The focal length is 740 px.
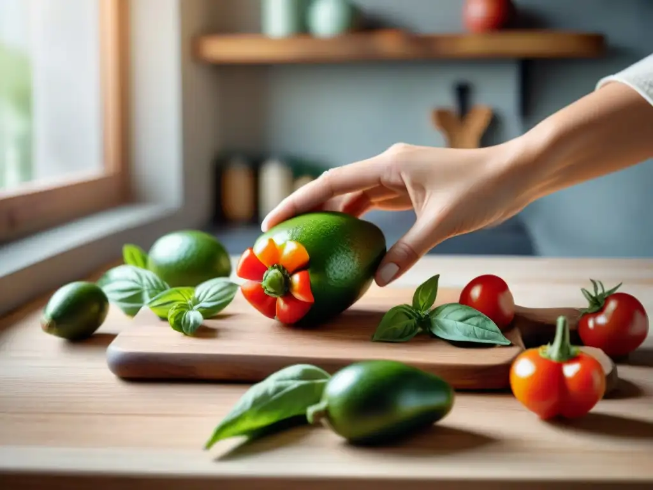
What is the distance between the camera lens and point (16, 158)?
5.27 ft

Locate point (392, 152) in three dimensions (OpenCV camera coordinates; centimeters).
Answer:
(9, -12, 100)

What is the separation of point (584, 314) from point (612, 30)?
2.10 metres

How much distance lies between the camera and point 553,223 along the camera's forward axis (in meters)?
2.78

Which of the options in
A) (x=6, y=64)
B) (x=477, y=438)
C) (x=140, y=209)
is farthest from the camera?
(x=140, y=209)

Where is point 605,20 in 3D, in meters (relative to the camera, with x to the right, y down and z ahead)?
(1.00, -0.80, 2.66)

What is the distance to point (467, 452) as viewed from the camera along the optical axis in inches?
23.6

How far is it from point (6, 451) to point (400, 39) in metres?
2.06

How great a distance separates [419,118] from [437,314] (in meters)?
2.00

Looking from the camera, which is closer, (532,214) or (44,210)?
(44,210)

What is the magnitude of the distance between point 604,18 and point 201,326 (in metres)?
2.29

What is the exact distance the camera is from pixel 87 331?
92 cm

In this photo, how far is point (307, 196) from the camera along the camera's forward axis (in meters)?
1.00

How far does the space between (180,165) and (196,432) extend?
161cm

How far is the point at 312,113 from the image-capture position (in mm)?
2805

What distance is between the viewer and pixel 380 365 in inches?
24.4

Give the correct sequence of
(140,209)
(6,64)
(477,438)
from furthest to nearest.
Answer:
(140,209), (6,64), (477,438)

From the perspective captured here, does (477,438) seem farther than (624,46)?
No

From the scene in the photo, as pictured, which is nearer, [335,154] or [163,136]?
[163,136]

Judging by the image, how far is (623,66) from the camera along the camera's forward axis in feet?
8.74

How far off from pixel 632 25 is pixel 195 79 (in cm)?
155

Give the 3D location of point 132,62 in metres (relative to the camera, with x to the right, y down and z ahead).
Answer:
(-0.55, -0.52, 2.12)

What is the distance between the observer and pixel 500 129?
2748mm
